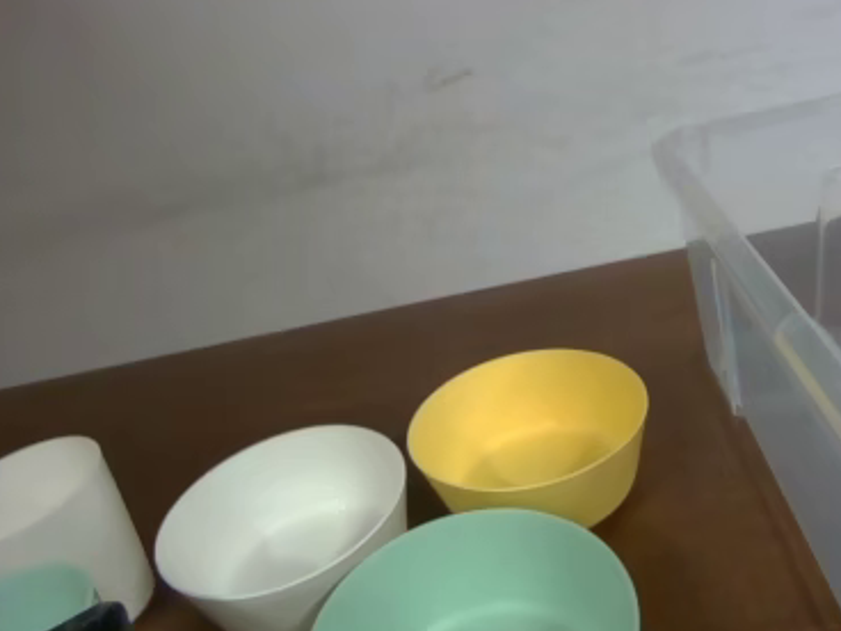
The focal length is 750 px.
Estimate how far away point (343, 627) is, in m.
0.280
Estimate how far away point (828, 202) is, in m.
0.427
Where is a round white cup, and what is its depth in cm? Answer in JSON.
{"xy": [289, 513], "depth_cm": 39.3}
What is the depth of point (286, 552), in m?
0.381
